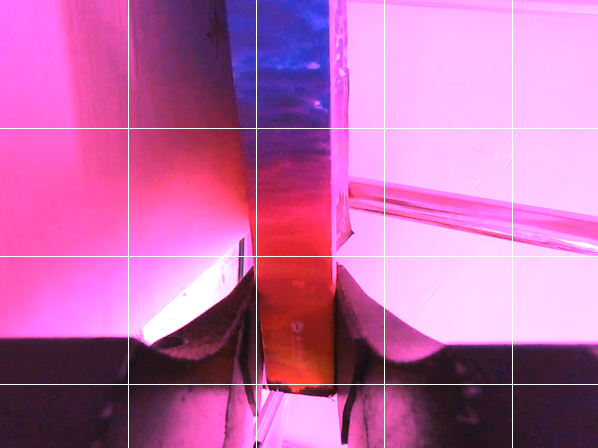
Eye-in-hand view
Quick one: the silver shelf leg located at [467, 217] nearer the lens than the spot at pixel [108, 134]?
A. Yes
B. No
B. No
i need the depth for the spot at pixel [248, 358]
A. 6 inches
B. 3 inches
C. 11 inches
B. 3 inches
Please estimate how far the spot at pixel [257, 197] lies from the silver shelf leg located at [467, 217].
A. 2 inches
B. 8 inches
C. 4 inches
B. 8 inches
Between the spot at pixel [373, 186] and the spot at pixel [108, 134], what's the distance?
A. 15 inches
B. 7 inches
B. 7 inches
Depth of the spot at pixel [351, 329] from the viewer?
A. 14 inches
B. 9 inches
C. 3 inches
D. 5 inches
C. 3 inches
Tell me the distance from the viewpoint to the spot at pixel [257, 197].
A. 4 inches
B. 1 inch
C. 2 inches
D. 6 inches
A. 4 inches
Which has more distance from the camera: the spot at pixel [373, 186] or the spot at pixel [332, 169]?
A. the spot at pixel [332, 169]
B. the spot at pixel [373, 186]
B. the spot at pixel [373, 186]
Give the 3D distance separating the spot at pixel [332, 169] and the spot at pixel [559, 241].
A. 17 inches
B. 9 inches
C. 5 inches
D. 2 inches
B. 9 inches
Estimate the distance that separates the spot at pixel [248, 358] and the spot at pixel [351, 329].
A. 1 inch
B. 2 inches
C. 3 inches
A. 1 inch
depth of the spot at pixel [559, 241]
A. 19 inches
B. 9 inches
B. 9 inches
